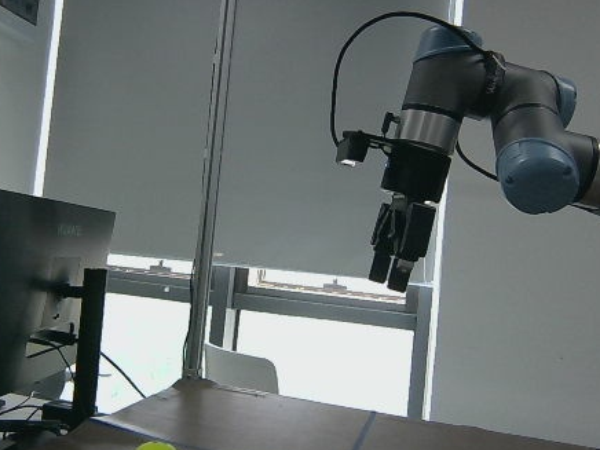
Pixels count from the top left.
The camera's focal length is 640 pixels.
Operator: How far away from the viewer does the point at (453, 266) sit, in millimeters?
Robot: 2375 mm
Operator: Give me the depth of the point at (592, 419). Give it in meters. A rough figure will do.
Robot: 2.24 m
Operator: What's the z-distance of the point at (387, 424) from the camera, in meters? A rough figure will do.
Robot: 1.17 m
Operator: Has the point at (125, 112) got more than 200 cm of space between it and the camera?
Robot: yes
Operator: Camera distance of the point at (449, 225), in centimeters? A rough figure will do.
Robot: 239 cm
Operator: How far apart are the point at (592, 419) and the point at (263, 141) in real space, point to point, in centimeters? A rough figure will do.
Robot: 156 cm
